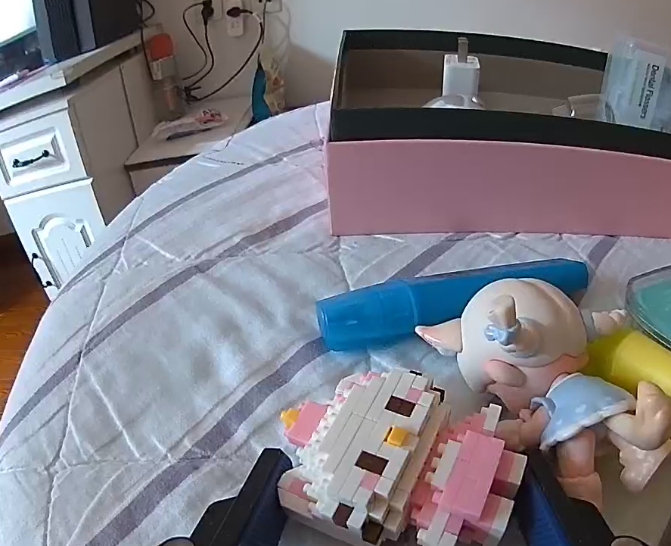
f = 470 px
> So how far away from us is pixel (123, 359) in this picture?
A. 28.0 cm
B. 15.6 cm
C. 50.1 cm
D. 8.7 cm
B
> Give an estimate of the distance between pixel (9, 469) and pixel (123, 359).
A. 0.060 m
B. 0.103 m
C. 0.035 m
A
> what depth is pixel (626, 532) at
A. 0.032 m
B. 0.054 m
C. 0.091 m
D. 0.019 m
C
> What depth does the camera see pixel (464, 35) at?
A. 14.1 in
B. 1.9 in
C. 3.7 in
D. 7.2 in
A
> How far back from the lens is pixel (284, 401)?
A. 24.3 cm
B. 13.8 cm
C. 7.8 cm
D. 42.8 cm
B
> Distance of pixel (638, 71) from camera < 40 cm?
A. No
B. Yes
B
